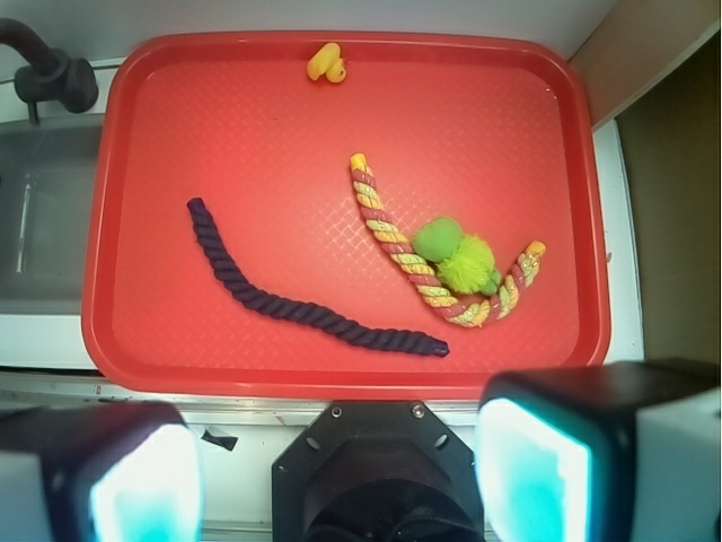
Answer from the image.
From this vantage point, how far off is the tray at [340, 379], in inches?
approx. 10.7 inches
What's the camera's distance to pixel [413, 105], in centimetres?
approx. 30.5 centimetres
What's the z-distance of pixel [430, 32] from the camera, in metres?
approx. 0.304 metres
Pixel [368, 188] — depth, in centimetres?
approx. 28.2 centimetres
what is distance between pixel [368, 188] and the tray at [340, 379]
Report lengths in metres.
approx. 0.145 metres
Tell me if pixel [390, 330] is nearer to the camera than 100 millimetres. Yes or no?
no
